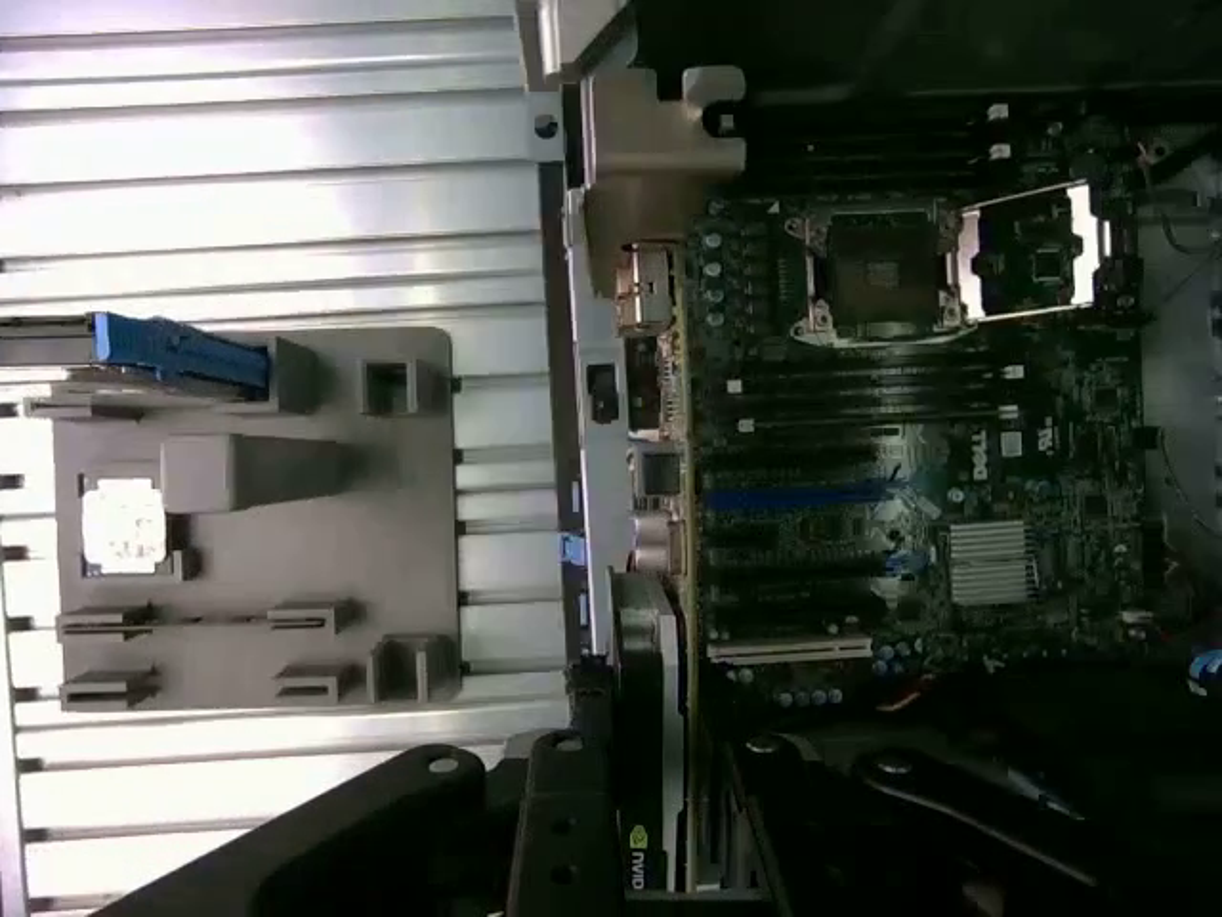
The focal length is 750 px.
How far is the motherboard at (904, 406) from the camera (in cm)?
41.0
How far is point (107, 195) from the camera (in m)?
0.418
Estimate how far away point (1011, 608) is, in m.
0.412
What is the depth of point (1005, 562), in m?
0.406
